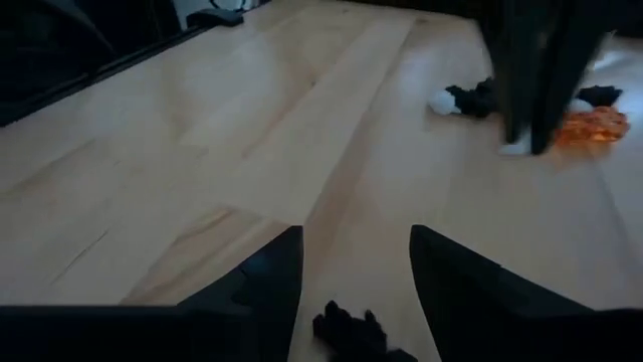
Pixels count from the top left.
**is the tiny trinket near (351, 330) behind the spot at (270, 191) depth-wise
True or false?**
False

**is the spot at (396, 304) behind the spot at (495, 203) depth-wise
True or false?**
False

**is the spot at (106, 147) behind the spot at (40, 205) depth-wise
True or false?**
True

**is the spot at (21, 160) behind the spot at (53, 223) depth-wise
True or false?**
True

